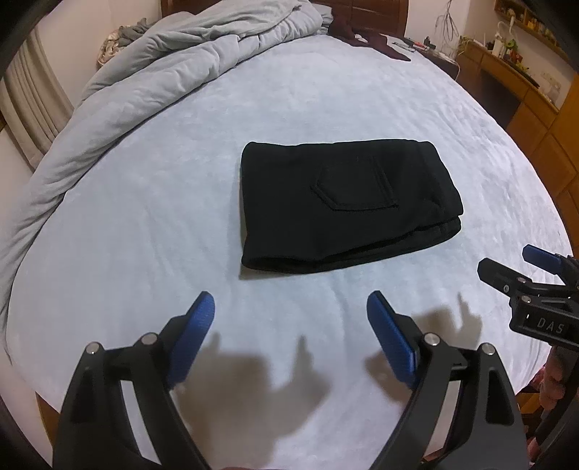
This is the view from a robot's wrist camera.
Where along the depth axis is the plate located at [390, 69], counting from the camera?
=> not in this picture
Find the distance between the pale bed sheet located at [326, 101] and the camera.
=> 46.1 cm
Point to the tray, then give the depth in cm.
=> not in the image
